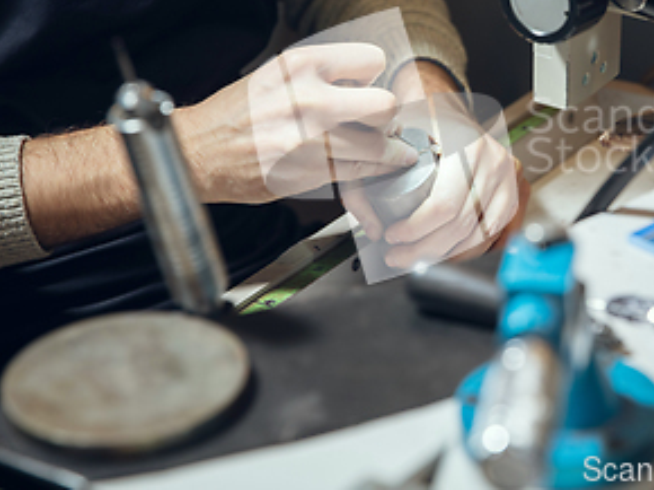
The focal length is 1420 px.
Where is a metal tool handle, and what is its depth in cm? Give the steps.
Position in the image: (170, 199)
Endpoints: (131, 82), (208, 312)
Size in the image = sqrt((208 - 131)^2 + (312 - 82)^2) = 243 px
Actual size: about 13.0 cm
Distance from the camera = focal length * actual size / size in the image = 1420 * 13.0 / 243 = 76.0 cm
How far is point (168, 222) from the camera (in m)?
0.761
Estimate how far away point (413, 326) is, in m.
0.952
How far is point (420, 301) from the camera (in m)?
0.958
